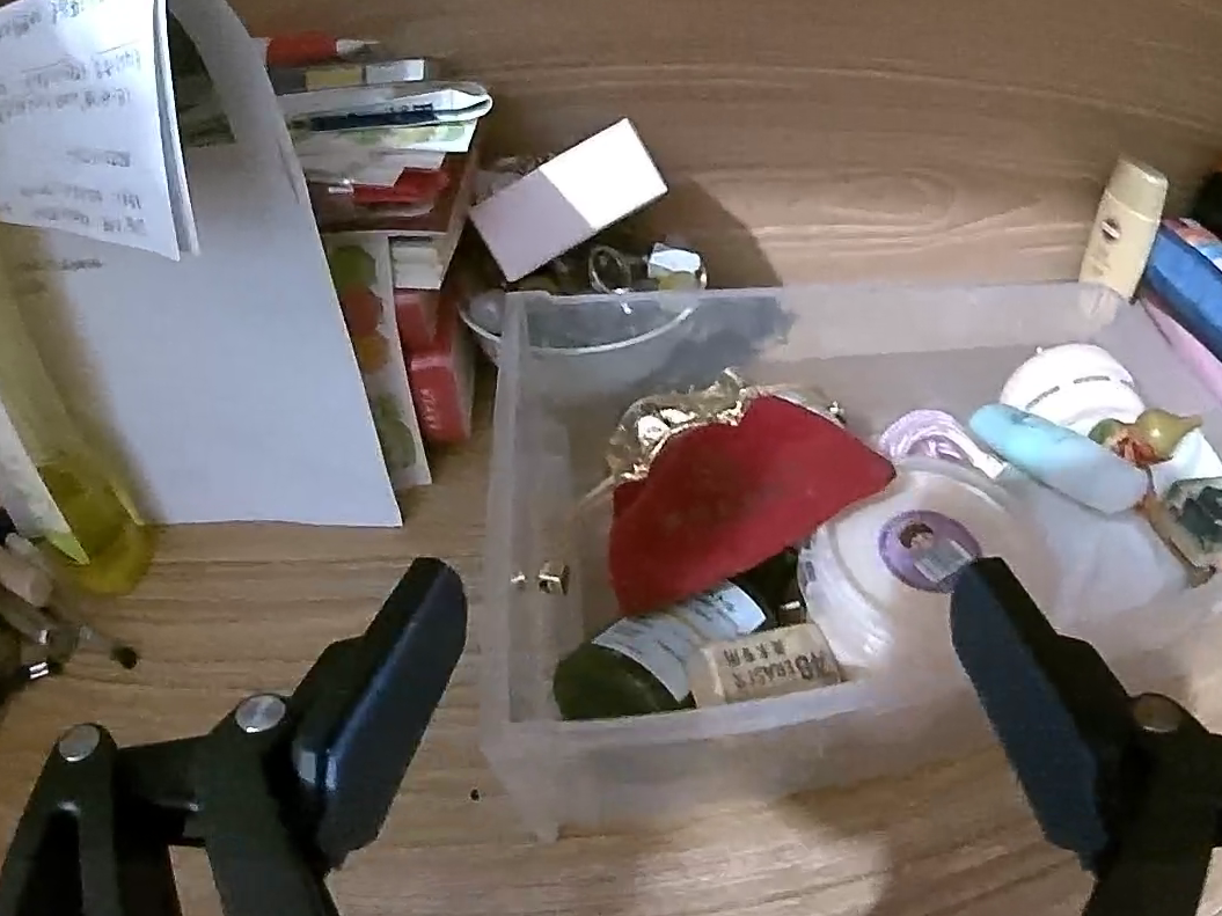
The longest measurement of the white box at <570, 198> is around 0.07 m.
Of the eraser at <768, 662> and the red pouch at <733, 499>, the camera is closer to the eraser.
The white box at <570, 198> appears at a camera distance of 0.26 m.
From the lens, the dark bottle at <639, 659> is about 0.16 m away.
